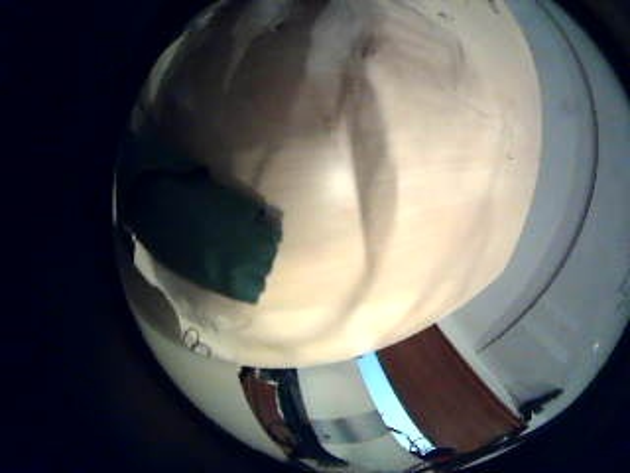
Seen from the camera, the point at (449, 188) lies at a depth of 7.5 centimeters.
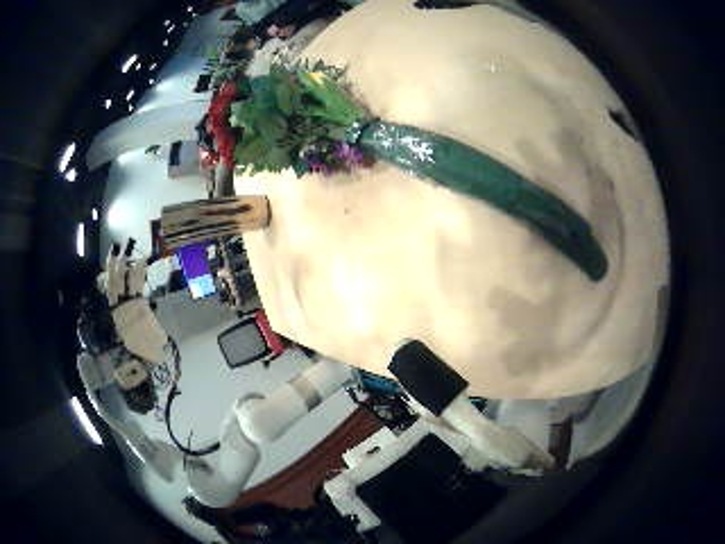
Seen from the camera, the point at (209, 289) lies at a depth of 163.1 centimeters.
